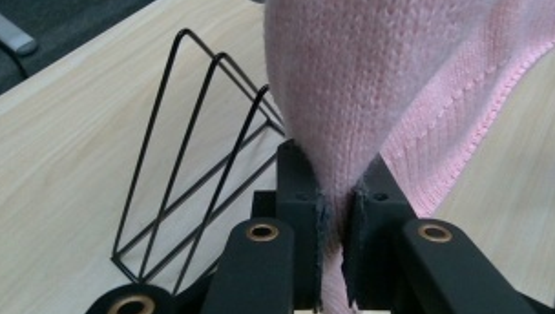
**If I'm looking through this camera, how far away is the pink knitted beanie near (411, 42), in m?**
0.075 meters

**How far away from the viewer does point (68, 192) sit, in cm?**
34.5 centimeters

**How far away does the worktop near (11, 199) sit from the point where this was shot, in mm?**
337 millimeters

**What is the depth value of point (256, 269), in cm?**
6.5 centimeters

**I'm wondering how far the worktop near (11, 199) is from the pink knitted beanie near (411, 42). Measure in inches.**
14.4 inches

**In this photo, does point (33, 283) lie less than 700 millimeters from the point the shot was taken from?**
yes

